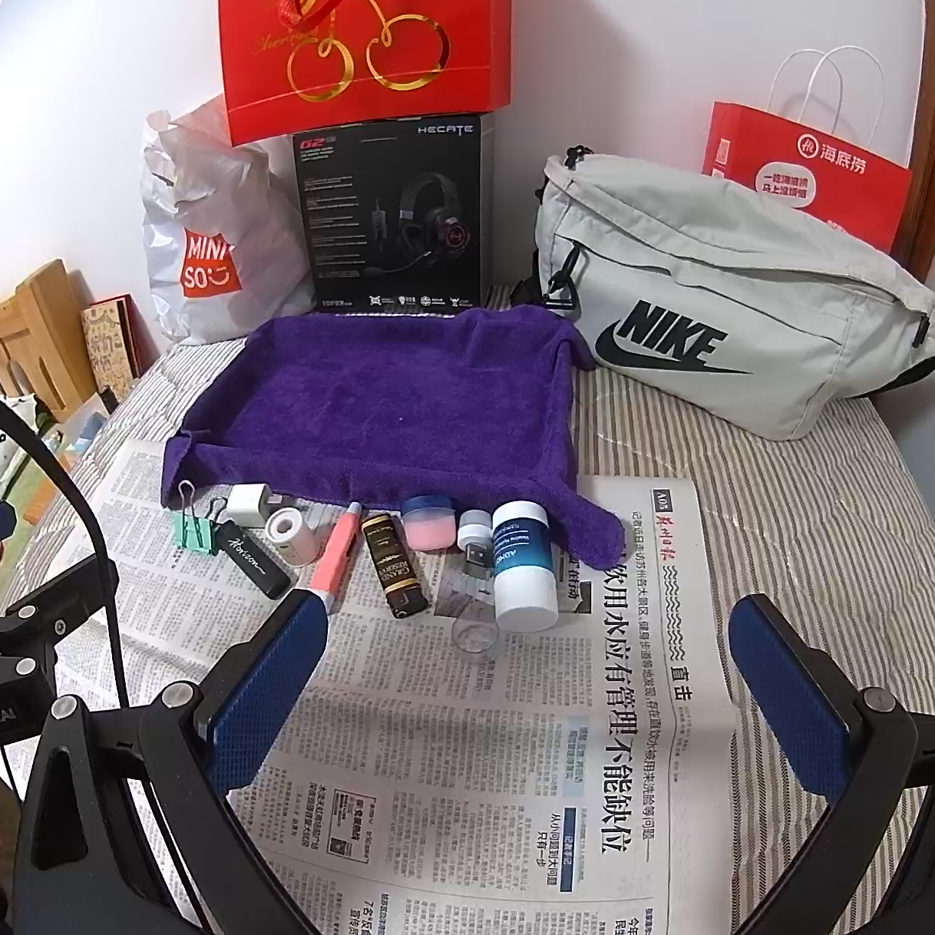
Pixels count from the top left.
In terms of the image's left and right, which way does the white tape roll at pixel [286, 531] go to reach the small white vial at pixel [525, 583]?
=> right
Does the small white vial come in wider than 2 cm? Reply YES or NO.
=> YES
